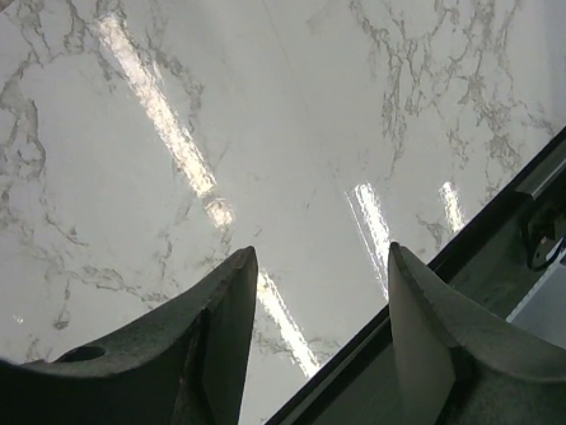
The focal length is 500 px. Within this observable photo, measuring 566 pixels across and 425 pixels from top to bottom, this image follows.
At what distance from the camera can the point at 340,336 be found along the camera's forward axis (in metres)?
0.378

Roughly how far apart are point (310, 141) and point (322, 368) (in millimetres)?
176

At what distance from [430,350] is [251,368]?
262 mm

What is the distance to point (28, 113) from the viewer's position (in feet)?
0.717

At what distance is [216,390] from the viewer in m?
0.099

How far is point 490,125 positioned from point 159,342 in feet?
1.287

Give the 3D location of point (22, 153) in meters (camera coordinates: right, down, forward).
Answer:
(-0.112, -0.026, 0.222)

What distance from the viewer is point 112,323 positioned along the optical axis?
0.885ft

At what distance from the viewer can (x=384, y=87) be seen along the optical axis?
1.073ft

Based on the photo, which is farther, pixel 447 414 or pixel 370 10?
pixel 370 10

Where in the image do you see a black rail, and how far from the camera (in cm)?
(509, 216), 46.8 cm

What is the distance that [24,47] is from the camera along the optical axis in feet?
0.689

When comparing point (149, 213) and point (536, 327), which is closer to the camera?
point (149, 213)

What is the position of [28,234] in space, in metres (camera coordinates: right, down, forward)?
(-0.114, 0.010, 0.234)

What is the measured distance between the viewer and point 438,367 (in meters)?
0.083

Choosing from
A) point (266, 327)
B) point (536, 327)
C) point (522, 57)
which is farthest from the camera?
point (536, 327)

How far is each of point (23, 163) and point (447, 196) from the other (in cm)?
30.5

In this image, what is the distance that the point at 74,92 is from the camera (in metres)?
0.226
